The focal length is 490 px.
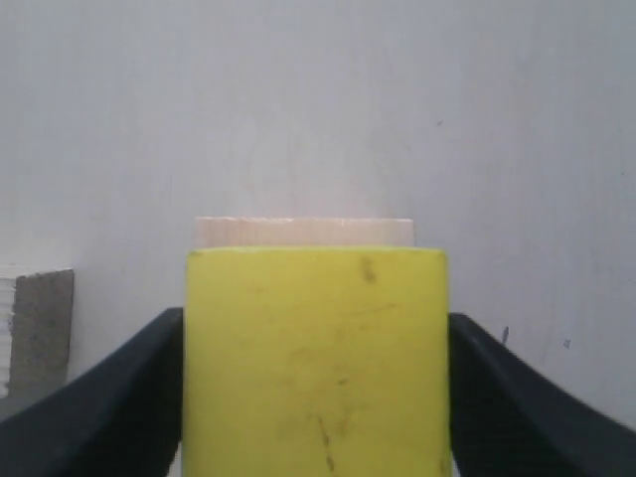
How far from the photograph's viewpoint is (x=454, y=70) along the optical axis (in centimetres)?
25.4

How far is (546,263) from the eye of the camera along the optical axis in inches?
9.92

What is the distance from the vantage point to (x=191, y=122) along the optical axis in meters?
0.251

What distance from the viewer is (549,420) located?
0.071m

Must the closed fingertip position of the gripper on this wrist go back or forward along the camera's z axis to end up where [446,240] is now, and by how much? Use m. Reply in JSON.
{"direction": "forward", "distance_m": 0.132}

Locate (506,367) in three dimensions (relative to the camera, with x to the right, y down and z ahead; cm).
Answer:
(3.3, 2.7, 8.7)

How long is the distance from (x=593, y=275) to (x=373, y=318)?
20.8 cm

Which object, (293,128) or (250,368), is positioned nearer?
(250,368)

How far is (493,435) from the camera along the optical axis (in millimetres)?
83

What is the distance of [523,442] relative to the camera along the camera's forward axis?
7.4 centimetres

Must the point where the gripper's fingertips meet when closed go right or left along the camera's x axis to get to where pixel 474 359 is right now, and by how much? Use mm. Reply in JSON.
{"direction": "right", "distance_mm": 28}

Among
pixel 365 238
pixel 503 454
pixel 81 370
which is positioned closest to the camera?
pixel 503 454

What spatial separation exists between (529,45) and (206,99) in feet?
0.554

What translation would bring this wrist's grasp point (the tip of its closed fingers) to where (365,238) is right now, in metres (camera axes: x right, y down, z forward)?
(0.016, -0.024, 0.056)

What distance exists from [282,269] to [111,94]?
20.1cm

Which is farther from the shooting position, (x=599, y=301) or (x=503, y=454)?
(x=599, y=301)

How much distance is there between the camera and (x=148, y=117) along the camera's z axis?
0.251 metres

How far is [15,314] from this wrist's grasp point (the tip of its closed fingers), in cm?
14.8

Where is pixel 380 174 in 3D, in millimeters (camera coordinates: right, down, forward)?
(33, -22, 252)

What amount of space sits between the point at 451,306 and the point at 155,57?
0.648 feet

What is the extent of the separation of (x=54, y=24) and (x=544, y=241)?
273mm

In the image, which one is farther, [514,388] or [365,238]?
[365,238]

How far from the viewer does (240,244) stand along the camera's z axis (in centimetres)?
17.4

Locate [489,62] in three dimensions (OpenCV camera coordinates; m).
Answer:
(0.089, -0.080, 0.255)

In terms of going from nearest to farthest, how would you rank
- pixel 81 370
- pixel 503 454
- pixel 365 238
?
1. pixel 503 454
2. pixel 365 238
3. pixel 81 370

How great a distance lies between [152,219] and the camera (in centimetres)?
24.9

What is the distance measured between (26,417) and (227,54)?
0.214m
